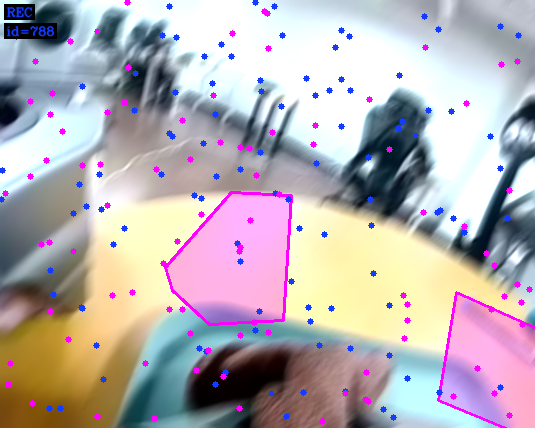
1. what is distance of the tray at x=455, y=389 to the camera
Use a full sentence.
The distance from the camera to the tray at x=455, y=389 is 0.5 feet.
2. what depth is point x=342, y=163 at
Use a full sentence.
In camera coordinates, point x=342, y=163 has a depth of 12.6 feet.
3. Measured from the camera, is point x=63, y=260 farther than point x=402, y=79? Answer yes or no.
no
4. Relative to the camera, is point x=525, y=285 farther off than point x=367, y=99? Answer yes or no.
no
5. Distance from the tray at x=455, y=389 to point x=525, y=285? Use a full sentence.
A string stretched from point x=525, y=285 to the tray at x=455, y=389 would measure 2.4 feet.
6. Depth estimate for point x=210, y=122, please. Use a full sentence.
The picture puts point x=210, y=122 at a depth of 13.5 feet.
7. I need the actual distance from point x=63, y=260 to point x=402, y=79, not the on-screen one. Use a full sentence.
The real-world distance between point x=63, y=260 and point x=402, y=79 is approximately 13.5 feet.
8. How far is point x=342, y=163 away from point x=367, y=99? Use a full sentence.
The direct distance between point x=342, y=163 and point x=367, y=99 works out to 3.2 feet.
